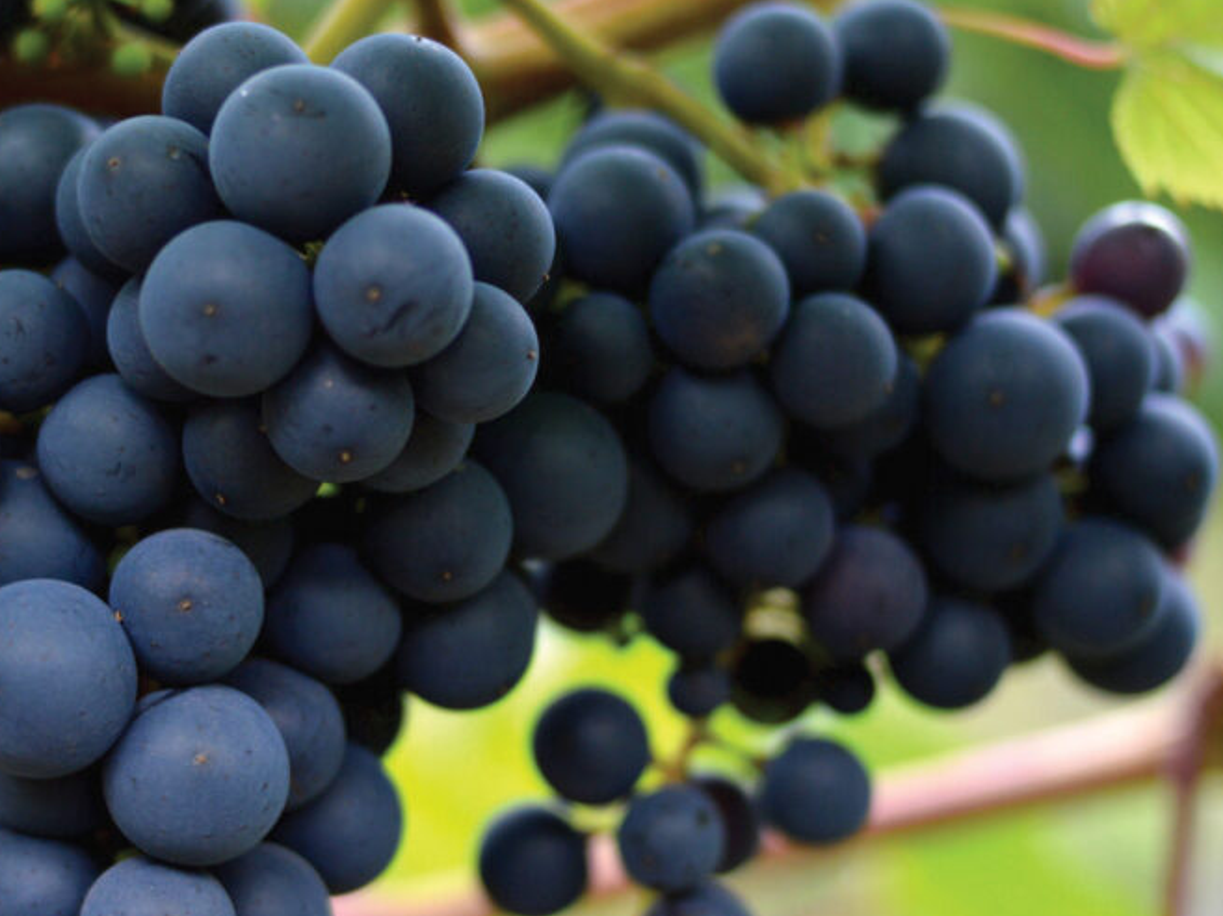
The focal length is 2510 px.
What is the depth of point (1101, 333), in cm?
26.0
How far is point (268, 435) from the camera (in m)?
0.209
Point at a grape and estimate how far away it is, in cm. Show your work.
Pixel: (38, 679)
Opposite edges: (4, 588), (73, 772)
Apparent size = √((73 - 4)² + (772 - 588)²) = 197 px
Actual size ≈ 1.6 cm
Depth = focal length × actual size / apparent size = 2510 × 1.6 / 197 = 20.4 cm
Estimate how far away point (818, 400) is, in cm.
23.8
